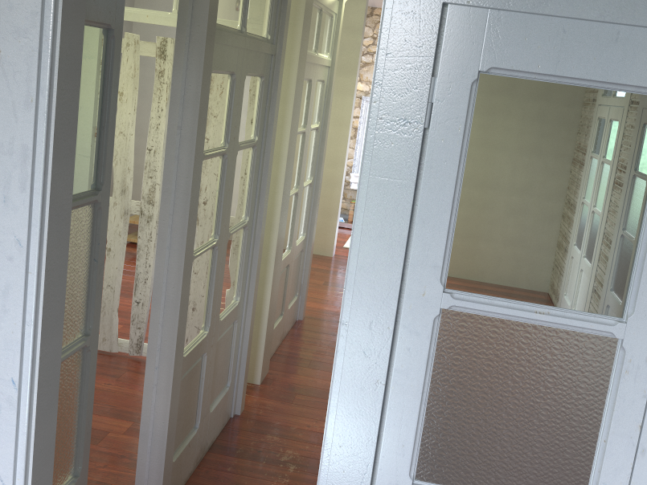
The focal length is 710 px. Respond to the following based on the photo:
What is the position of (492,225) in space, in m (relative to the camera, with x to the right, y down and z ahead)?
(0.34, -0.03, 1.42)

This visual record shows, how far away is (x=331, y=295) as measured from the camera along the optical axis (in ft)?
22.0

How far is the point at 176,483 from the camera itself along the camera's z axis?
3.38 metres

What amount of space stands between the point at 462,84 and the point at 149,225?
3.56m

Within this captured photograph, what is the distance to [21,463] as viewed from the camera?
5.62 ft

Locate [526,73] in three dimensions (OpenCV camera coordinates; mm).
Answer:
(391, -325, 1339)

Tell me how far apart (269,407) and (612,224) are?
331 cm

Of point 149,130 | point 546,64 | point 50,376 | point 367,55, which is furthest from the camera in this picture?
point 367,55

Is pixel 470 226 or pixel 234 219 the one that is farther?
pixel 234 219

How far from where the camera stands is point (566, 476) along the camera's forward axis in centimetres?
150

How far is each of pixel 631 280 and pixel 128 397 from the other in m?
3.51

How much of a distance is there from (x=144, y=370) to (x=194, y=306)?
52cm

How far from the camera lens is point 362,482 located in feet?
5.11

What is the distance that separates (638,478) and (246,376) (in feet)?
9.88

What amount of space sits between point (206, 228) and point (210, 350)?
3.90ft

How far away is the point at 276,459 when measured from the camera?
12.6ft

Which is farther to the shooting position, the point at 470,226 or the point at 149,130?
the point at 149,130

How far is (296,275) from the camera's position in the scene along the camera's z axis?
18.5 feet

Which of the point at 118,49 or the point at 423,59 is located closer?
the point at 423,59

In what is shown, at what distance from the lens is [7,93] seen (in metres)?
1.52

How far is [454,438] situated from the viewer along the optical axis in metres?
1.53

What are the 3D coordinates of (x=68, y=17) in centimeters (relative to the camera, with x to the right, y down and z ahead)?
(-55, -48, 152)

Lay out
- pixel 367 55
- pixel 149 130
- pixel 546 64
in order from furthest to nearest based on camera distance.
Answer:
pixel 367 55
pixel 149 130
pixel 546 64
